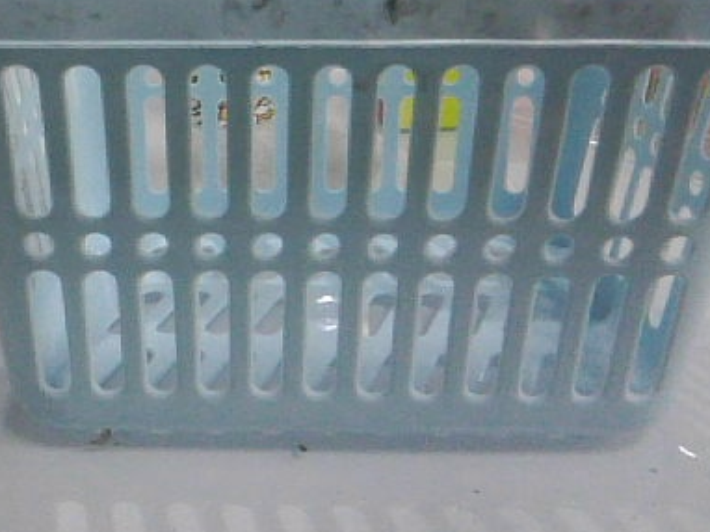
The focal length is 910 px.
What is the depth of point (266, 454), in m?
0.345
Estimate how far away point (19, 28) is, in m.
0.250
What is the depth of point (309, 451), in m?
0.347
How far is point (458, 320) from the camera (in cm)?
31.4
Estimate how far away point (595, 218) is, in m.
0.296
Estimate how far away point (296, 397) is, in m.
0.331
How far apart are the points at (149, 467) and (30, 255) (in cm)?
9.4
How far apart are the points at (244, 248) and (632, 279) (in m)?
0.131
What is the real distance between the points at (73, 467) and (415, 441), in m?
0.130
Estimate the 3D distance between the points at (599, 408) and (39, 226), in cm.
20.9
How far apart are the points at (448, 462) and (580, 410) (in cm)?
5.2
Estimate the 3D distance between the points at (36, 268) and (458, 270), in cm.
14.2
